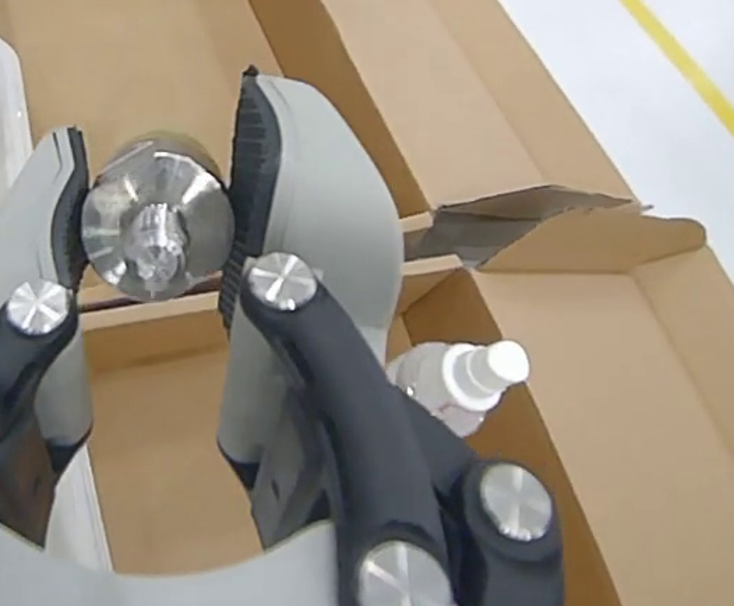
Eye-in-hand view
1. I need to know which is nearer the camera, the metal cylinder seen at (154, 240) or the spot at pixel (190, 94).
metal cylinder seen at (154, 240)
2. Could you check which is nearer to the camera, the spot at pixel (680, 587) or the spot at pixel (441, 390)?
spot at pixel (441, 390)
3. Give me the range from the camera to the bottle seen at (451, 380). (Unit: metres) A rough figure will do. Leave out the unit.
0.29
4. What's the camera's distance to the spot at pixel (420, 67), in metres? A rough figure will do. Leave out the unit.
0.48
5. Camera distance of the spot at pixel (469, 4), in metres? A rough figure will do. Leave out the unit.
0.60
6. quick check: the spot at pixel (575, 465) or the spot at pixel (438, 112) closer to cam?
spot at pixel (575, 465)
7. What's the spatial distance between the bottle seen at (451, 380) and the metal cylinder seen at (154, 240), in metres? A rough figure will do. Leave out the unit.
0.21
